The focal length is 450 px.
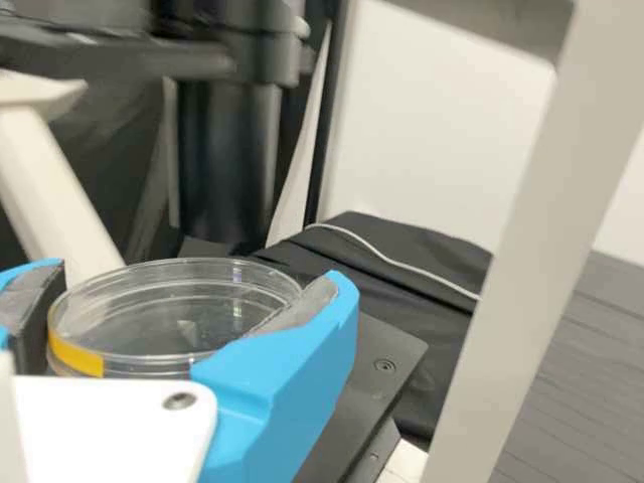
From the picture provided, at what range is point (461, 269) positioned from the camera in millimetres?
787

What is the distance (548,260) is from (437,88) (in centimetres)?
70.4

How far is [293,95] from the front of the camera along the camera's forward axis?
88.2cm

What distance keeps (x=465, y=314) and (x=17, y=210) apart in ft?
1.939

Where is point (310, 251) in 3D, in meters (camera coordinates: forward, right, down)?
(0.760, -0.019, 0.017)

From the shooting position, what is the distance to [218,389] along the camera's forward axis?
0.231ft

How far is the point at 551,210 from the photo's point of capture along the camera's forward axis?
0.123 m

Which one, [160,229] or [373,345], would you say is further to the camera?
[160,229]

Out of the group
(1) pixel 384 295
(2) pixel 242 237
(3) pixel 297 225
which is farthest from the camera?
(3) pixel 297 225

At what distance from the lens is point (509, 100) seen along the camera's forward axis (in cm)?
71.0

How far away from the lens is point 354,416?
22.4 centimetres

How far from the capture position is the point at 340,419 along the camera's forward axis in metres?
0.220

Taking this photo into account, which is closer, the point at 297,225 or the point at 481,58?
the point at 481,58

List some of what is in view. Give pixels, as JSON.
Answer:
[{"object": "clear petri dish", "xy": [186, 313]}]

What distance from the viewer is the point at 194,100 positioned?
167 millimetres

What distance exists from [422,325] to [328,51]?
1.576 ft

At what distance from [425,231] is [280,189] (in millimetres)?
330

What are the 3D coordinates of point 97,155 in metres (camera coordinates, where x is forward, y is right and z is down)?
(0.767, -0.378, -0.143)
